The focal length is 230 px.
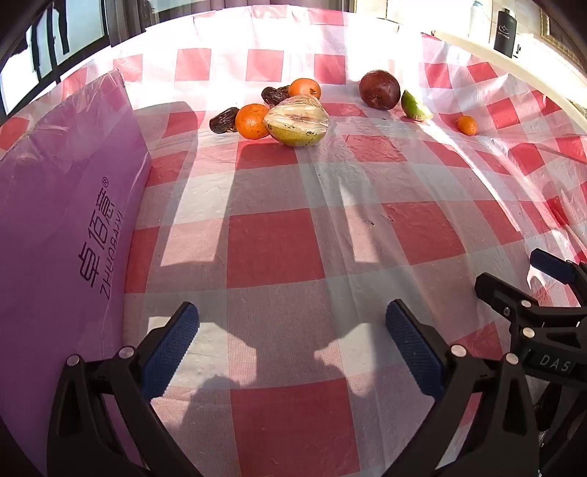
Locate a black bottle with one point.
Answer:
[505,33]

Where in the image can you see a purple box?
(62, 228)

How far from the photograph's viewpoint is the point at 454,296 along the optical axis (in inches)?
4.48

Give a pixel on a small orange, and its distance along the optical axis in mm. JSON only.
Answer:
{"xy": [467, 125], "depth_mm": 259}

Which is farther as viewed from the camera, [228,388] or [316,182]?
[316,182]

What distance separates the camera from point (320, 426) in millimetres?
78

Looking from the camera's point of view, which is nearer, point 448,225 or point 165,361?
point 165,361

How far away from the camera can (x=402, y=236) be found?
0.142 m

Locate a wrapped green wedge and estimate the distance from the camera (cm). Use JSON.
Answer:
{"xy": [414, 106], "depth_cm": 25.0}

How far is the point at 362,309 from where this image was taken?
0.373 ft

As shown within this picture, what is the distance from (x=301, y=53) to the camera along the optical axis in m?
0.257

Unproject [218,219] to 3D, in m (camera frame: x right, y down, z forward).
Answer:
(-0.052, -0.016, 0.153)

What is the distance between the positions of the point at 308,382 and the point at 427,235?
125 mm

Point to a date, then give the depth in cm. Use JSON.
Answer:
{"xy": [222, 120], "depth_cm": 21.4}

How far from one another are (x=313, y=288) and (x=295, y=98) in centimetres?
20.3

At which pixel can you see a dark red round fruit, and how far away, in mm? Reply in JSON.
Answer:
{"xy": [378, 90], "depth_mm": 256}

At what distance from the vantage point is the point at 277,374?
0.310ft

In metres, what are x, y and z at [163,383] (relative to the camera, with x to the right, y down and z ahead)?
(-0.048, 0.053, 0.062)

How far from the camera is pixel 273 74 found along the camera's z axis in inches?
10.85

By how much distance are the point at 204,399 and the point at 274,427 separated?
36 mm

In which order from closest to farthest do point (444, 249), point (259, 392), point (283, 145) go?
point (259, 392) < point (444, 249) < point (283, 145)

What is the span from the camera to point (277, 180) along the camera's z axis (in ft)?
0.581

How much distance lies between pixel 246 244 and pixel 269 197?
44 mm
